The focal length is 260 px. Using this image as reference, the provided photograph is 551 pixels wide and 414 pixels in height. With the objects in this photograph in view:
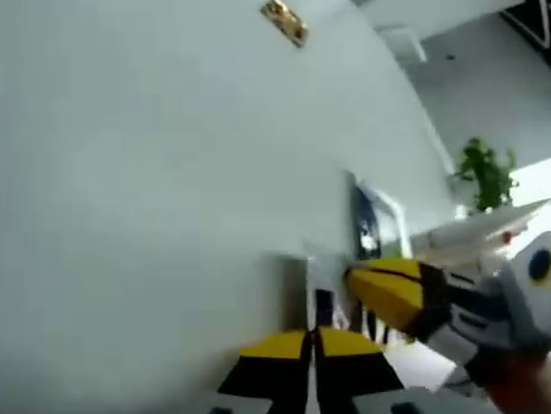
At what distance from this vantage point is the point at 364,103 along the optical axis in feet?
1.062

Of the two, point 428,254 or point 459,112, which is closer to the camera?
point 428,254

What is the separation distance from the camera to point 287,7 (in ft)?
0.812

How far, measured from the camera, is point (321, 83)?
239 millimetres

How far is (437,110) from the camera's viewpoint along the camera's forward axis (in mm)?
2462

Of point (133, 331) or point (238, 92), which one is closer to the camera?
point (133, 331)

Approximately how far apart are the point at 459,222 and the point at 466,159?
879mm

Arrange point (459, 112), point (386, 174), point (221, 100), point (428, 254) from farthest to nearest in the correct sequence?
point (459, 112), point (386, 174), point (428, 254), point (221, 100)

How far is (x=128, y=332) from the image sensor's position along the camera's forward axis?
7.2 centimetres

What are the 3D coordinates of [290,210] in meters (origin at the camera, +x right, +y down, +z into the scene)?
(0.008, 0.002, 0.150)

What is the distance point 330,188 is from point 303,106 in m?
0.070

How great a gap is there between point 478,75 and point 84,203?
3.542 m

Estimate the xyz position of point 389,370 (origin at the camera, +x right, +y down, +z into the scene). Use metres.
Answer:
(0.036, 0.055, 0.068)

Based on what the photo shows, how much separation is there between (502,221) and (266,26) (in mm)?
304

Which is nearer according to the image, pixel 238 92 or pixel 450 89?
pixel 238 92

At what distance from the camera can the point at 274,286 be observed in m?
0.125

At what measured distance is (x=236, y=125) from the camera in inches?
5.47

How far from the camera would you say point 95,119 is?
8.2 centimetres

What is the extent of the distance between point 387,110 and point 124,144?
44.4 cm

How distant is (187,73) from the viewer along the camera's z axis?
0.402ft

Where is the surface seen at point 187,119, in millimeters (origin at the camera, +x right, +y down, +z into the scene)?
(-43, -42, 116)

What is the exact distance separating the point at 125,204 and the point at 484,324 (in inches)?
7.99

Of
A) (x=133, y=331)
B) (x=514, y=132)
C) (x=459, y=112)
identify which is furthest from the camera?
(x=459, y=112)
